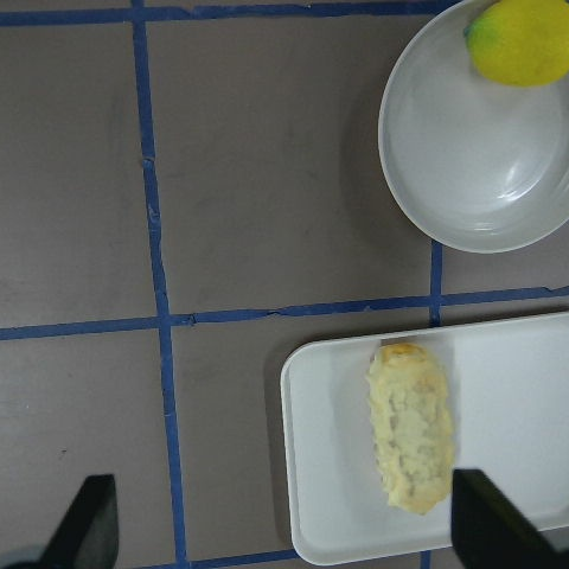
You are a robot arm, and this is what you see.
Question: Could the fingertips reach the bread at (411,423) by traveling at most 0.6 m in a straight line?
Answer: Yes.

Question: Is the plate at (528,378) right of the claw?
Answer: Yes.

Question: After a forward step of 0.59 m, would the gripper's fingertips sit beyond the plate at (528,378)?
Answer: Yes.

